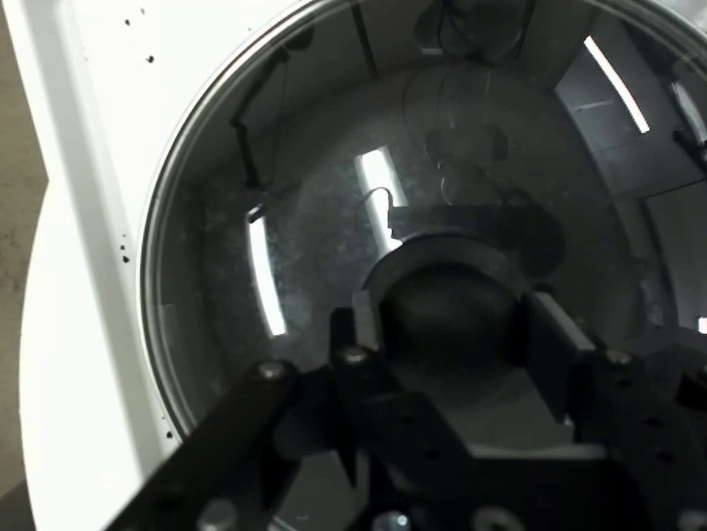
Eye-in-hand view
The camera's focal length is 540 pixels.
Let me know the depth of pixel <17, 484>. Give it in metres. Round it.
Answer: Roughly 1.18 metres.
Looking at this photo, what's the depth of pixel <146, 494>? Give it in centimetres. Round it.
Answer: Roughly 8 centimetres.
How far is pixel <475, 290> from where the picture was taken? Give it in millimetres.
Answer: Roughly 160 millimetres.
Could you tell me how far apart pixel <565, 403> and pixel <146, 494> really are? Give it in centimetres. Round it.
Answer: Roughly 10 centimetres.
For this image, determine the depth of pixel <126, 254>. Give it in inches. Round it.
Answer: Roughly 14 inches.
